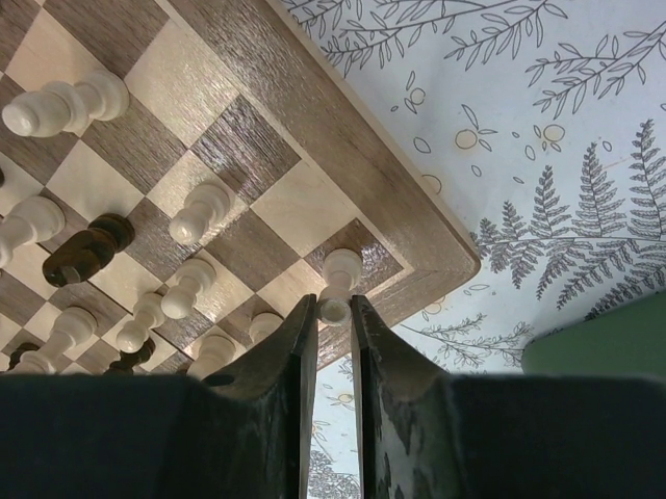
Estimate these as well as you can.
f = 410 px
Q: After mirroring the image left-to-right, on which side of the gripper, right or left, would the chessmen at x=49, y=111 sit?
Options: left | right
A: right
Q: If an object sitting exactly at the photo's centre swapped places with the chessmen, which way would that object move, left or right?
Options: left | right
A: left
